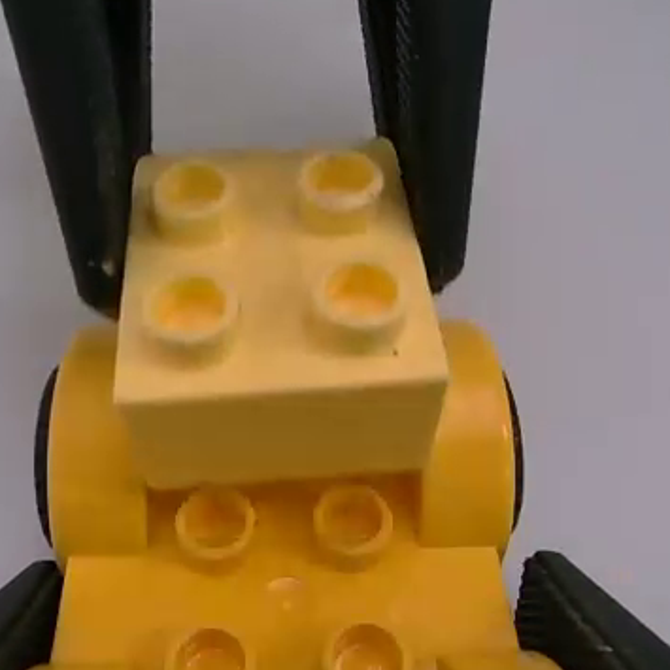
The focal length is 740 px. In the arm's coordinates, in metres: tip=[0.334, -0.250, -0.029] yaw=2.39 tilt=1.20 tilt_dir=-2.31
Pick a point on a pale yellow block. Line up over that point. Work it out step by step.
Pale yellow block: at (280, 261)
Going straight down, the gripper lands at: (295, 600)
Offset right in the image ≈ 0.000 m
Offset up in the image ≈ 0.021 m
Image right, in the arm's axes = (cos(yaw), sin(yaw)) = (cos(2.39), sin(2.39)) = (-0.731, 0.683)
Image up, in the arm's axes = (-sin(yaw), cos(yaw)) = (-0.683, -0.731)
Move = offset right × image right + offset up × image up = 0.000 × (-0.731, 0.683) + 0.021 × (-0.683, -0.731) = (-0.014, -0.015) m
Target = tip + move = (0.334, -0.250) + (-0.014, -0.015) = (0.320, -0.265) m
Distance to move = √((-0.014)² + (-0.015)²) = 0.021 m
Lined up before moving (within 0.02 m)? 0.021 ≥ 0.02, so no
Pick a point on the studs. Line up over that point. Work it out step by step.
Studs: at (217, 521)
Going straight down, the gripper lands at: (295, 600)
Offset right in the image ≈ -0.008 m
Offset up in the image ≈ 0.003 m
Image right, in the arm's axes = (cos(yaw), sin(yaw)) = (cos(2.39), sin(2.39)) = (-0.731, 0.683)
Image up, in the arm's axes = (-sin(yaw), cos(yaw)) = (-0.683, -0.731)
Move = offset right × image right + offset up × image up = -0.008 × (-0.731, 0.683) + 0.003 × (-0.683, -0.731) = (0.004, -0.008) m
Target = tip + move = (0.334, -0.250) + (0.004, -0.008) = (0.338, -0.258) m
Distance to move = √(0.004² + (-0.008)²) = 0.009 m
Lined up before moving (within 0.02 m)? 0.009 < 0.02, so yes
